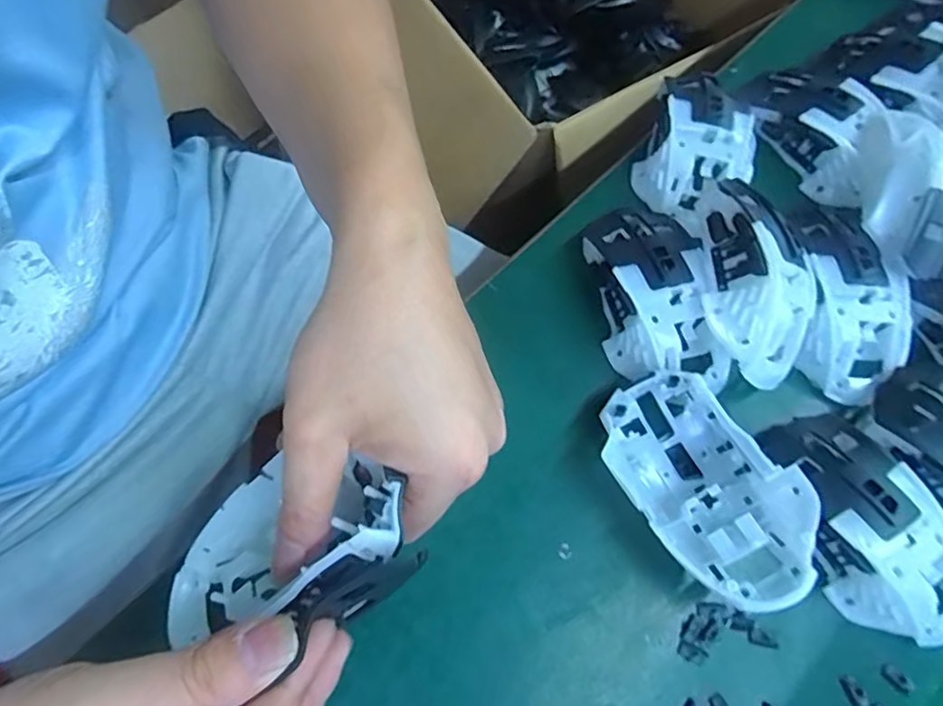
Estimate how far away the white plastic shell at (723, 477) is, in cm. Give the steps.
Edges: (611, 396), (813, 585)
Real span: about 13.7 cm
Span in the image = sqrt((813 - 611)^2 + (585 - 396)^2) = 277 px
Focal length: about 600 px
Distance from the camera = focal length * real span / span in the image = 600 * 13.7 / 277 = 29.7 cm
